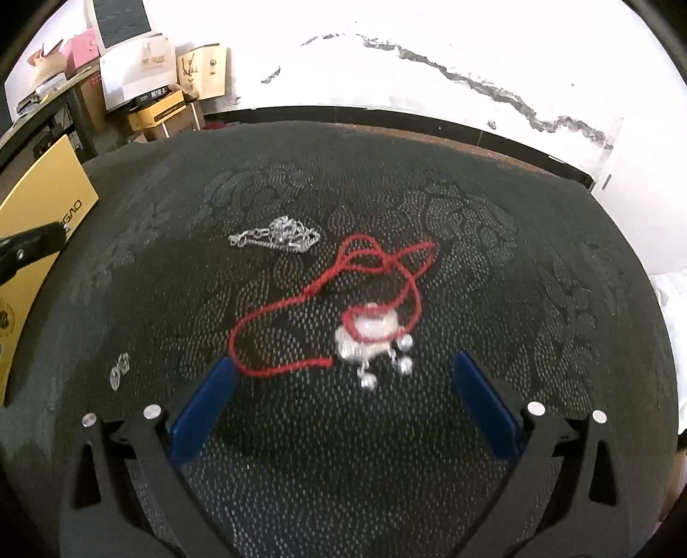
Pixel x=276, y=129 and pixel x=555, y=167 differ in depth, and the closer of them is pixel x=276, y=129.
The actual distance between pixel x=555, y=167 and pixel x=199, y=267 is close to 68.0 inches.
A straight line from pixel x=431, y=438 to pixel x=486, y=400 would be 1.3 inches long.
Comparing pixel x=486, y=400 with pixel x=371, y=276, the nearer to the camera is pixel x=486, y=400.
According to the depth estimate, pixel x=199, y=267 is 5.9 inches from the camera.
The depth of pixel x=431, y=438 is 3.7 inches.
